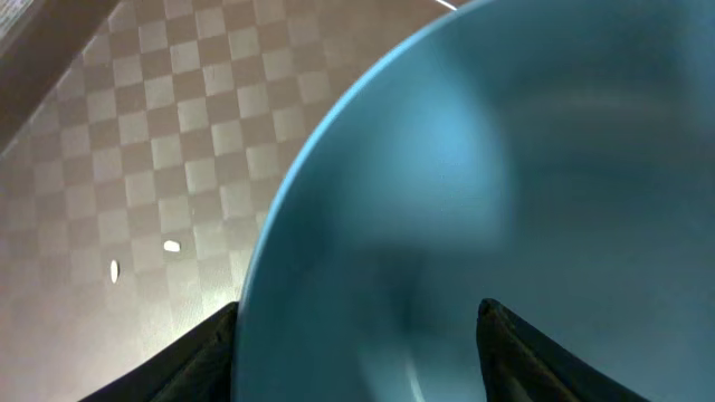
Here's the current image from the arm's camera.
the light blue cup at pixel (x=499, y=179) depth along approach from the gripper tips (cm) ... 4.2
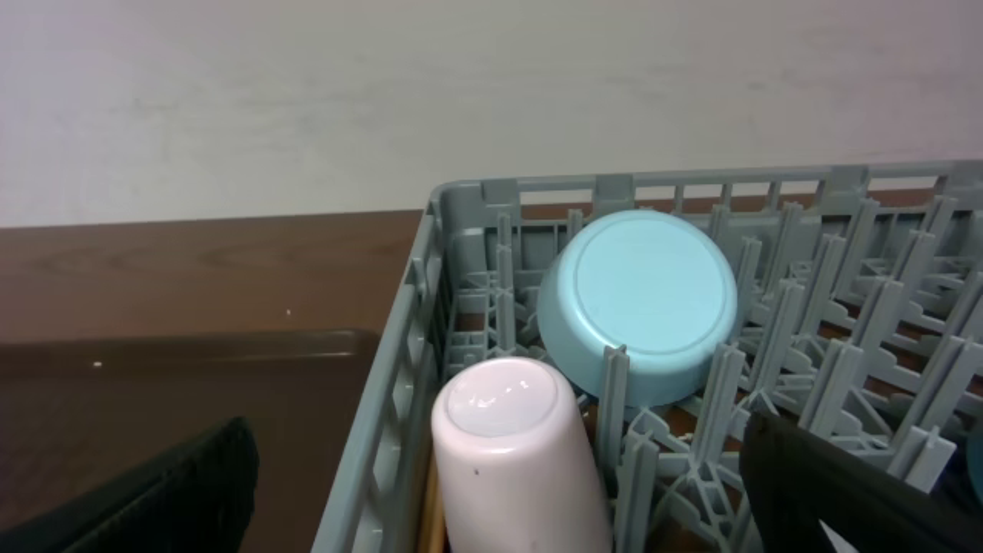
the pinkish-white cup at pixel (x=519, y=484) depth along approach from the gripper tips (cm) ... 5.4
